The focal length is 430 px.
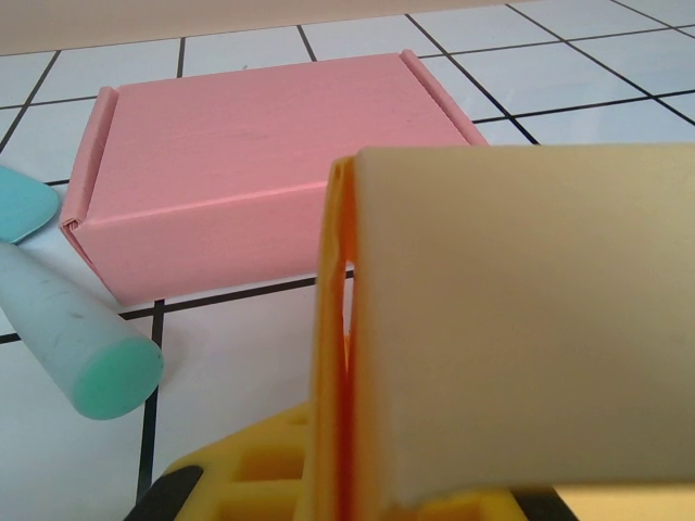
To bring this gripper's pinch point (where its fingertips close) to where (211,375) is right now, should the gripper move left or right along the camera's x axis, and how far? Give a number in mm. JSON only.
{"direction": "left", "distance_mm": 47}

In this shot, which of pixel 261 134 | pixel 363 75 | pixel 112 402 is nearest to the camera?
pixel 112 402

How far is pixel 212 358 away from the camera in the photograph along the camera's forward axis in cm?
15.0

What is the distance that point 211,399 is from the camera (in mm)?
139

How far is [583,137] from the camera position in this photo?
242 mm

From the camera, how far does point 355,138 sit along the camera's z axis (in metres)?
0.169

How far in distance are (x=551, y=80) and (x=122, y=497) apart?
32.7cm

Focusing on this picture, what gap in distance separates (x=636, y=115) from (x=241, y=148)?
9.43 inches

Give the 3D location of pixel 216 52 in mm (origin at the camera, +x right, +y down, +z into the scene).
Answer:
(-103, -168, 340)

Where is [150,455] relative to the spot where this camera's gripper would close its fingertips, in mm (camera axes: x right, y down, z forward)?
(-60, 23, 34)

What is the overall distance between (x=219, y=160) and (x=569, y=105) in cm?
22.4

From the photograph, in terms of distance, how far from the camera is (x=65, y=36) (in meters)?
0.372

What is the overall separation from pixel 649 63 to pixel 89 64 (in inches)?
16.53

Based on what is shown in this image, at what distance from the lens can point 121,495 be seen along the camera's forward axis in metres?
0.120

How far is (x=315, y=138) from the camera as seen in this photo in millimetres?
169

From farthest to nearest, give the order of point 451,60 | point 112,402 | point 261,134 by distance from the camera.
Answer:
1. point 451,60
2. point 261,134
3. point 112,402

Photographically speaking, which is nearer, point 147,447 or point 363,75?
point 147,447

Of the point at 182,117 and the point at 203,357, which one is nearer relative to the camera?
the point at 203,357

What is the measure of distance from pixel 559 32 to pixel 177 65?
0.310m

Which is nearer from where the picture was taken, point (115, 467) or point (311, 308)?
point (115, 467)

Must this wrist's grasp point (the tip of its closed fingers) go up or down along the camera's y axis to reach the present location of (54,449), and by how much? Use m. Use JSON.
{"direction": "down", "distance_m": 0.023}

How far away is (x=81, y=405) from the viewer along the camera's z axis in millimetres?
113

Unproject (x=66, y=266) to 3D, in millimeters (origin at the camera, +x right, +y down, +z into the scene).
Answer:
(-119, 1, 181)

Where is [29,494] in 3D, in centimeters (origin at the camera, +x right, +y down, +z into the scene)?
(-8.9, 6.6, 12.1)

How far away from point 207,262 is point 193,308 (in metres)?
0.020

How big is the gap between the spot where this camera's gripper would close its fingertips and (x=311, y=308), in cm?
7.4

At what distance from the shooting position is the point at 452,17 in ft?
1.253
